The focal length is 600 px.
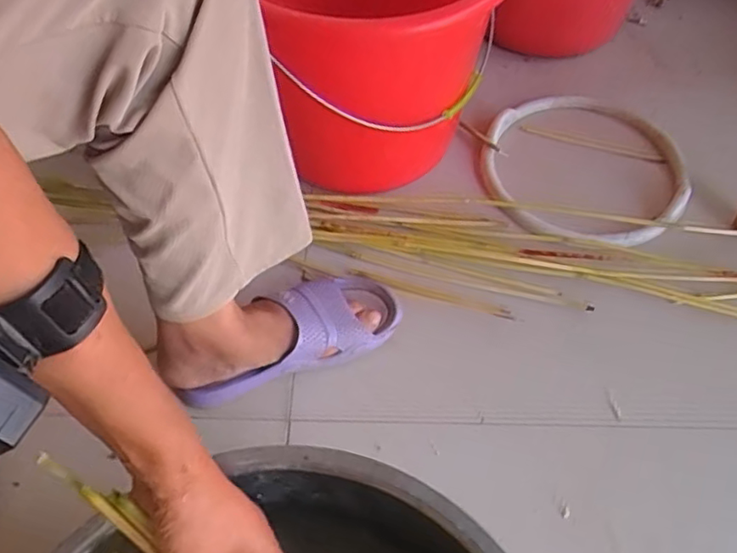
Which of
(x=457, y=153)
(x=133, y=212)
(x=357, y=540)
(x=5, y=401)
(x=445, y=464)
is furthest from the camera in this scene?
(x=457, y=153)

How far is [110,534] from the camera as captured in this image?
1.369 ft

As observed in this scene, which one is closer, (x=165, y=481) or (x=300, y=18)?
(x=165, y=481)

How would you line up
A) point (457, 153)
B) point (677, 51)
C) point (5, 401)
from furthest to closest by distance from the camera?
point (677, 51) > point (457, 153) > point (5, 401)

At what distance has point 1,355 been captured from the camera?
279 millimetres

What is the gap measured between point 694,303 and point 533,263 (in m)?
0.184

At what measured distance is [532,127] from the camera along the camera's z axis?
0.856m

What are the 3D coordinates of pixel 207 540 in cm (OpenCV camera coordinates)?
(-9.3, 15.3, 34.8)

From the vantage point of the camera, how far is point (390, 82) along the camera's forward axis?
0.596 m

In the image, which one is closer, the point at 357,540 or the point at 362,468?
the point at 362,468

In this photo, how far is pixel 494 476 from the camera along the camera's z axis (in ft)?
1.897

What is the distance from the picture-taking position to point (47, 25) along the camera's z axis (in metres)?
0.291

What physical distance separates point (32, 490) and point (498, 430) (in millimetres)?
455

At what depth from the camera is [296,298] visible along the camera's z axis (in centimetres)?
63.5

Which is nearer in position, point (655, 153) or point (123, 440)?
point (123, 440)

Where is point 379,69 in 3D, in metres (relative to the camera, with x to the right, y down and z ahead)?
(0.010, -0.199, 0.581)

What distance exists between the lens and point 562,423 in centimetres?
60.6

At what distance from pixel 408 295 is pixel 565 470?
24.3 cm

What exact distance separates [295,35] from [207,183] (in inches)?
9.42

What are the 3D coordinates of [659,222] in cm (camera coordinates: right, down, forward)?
(35.4, -6.6, 73.4)

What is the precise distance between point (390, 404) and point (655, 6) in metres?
0.917

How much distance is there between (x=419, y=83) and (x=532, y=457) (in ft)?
1.282

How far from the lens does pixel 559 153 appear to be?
32.96 inches
